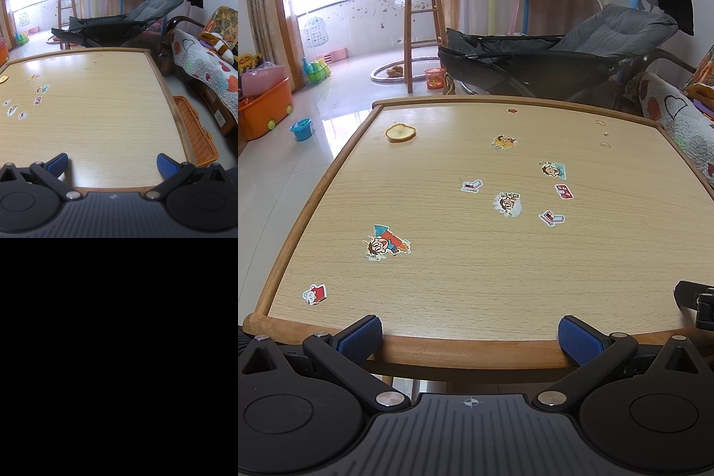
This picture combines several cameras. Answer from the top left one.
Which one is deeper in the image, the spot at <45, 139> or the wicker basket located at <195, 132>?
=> the wicker basket located at <195, 132>
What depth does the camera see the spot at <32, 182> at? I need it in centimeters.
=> roughly 7.0 centimeters
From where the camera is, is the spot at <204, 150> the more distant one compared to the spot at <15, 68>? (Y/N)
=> Y
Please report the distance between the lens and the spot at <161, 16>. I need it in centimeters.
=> roughly 58.9 centimeters
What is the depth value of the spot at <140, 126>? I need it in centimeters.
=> roughly 18.8 centimeters
